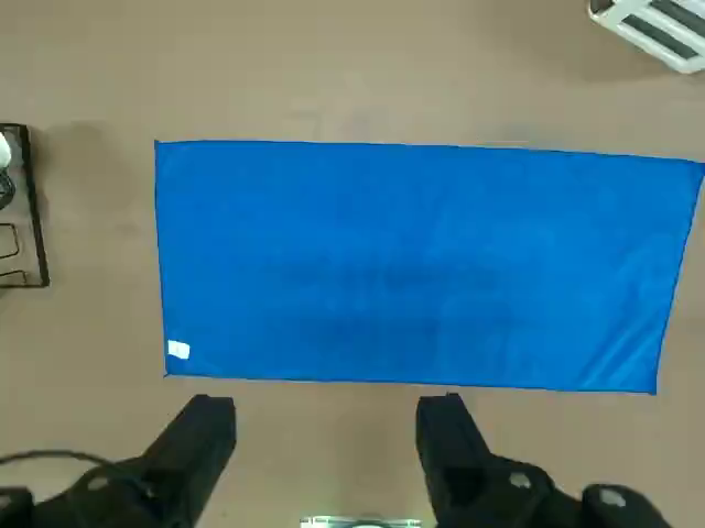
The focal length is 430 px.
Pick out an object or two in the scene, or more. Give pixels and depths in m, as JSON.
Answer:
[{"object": "small white tag", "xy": [180, 350], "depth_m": 0.632}]

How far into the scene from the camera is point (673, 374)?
63.0 centimetres

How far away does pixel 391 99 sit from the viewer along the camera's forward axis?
0.562 metres

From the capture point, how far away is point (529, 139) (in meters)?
0.569

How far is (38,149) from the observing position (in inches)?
23.05

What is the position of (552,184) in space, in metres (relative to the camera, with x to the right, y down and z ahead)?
(0.267, -0.115, 0.576)

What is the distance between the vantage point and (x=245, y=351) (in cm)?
62.9

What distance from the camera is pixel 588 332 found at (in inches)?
24.28

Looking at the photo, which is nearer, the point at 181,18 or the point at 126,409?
the point at 181,18

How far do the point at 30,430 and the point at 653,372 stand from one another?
966 millimetres

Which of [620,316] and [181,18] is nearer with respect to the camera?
[181,18]

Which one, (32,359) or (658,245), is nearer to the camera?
(658,245)

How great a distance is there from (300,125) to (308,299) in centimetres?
24.0

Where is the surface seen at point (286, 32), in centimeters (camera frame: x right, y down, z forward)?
(-8.9, -30.7, 54.8)

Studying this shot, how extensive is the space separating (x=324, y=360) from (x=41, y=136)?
0.503 metres

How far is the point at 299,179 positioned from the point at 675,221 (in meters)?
0.522

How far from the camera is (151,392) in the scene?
653 millimetres

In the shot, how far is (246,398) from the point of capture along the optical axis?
2.137ft
